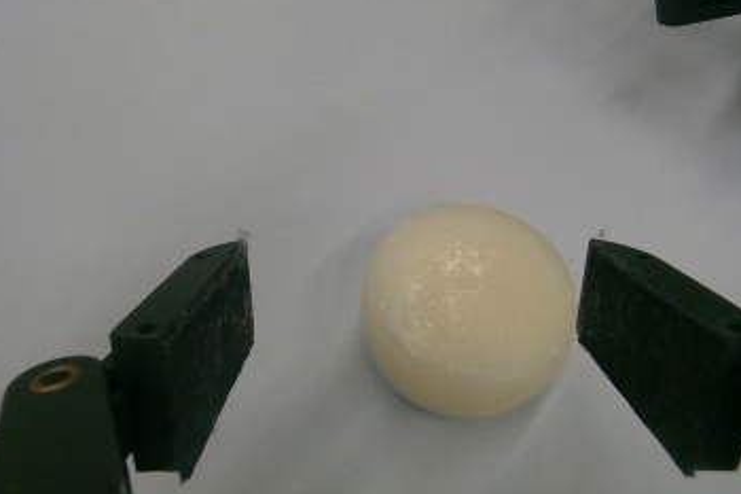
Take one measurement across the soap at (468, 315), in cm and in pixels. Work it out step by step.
Physical size ≈ 6.5 cm
Edge pixels: (461, 417), (477, 206)
Size in pixels = sqrt((477 - 461)^2 + (417 - 206)^2) = 212 px
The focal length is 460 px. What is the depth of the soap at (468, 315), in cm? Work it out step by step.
Distance from the camera = focal length * physical size / size in pixels = 460 * 6.5 / 212 = 14.1 cm
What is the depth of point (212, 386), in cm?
7.9
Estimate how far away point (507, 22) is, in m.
0.268
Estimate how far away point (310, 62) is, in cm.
24.1
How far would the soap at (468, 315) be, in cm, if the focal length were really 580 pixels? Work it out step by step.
Distance from the camera = focal length * physical size / size in pixels = 580 * 6.5 / 212 = 17.8 cm
